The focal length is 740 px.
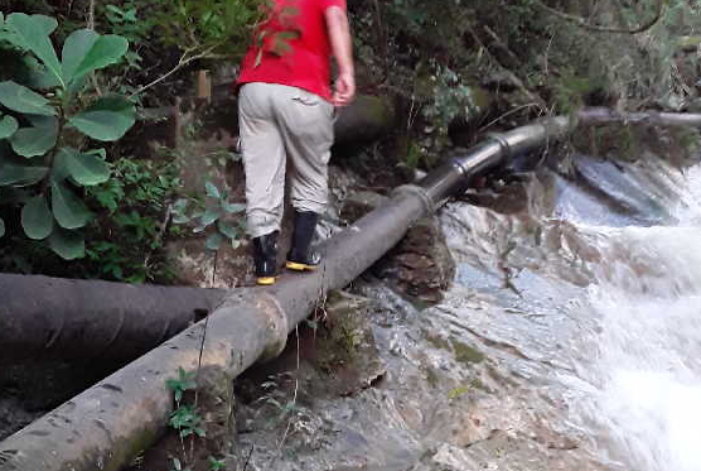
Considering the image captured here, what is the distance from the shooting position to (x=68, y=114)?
9.76 ft

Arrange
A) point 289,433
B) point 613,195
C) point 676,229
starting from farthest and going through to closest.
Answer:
point 613,195 > point 676,229 > point 289,433

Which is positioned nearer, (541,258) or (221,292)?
(221,292)

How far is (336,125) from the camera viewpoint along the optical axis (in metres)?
5.65

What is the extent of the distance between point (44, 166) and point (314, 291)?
1443mm

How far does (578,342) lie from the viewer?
193 inches

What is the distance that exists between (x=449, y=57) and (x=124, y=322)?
511 centimetres

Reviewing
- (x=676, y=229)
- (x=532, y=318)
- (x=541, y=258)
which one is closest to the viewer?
(x=532, y=318)

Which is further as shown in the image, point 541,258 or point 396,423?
point 541,258

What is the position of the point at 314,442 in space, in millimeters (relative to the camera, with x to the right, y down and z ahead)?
(-155, 903, 3297)

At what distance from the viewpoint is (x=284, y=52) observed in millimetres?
3648

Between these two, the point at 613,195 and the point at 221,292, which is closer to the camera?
the point at 221,292

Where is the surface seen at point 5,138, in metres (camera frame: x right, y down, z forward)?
(-1.30, -0.37, 2.86)

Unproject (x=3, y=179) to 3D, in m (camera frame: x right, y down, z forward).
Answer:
(-1.30, -0.21, 2.84)

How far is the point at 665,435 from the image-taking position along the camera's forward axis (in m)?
3.94

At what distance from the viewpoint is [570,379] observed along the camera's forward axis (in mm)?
4356

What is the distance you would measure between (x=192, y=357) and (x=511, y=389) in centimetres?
200

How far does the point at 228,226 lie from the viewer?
3.76 meters

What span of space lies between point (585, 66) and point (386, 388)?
5963 mm

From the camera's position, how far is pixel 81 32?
9.68ft

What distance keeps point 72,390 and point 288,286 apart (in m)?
1.05

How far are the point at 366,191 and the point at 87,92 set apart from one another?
8.86ft

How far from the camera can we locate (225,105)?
4.51m
